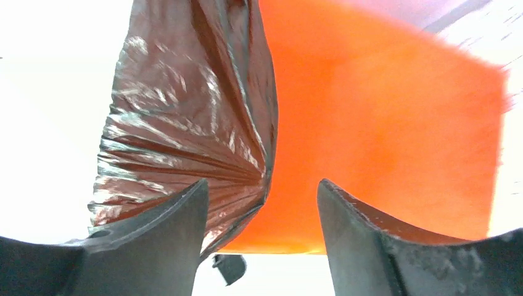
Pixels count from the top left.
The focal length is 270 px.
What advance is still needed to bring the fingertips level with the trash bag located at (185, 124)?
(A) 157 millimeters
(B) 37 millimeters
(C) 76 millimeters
B
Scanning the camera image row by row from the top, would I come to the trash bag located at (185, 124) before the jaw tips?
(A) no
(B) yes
B
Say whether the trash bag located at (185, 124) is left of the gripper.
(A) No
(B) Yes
B
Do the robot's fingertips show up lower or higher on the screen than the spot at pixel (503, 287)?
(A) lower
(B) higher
B
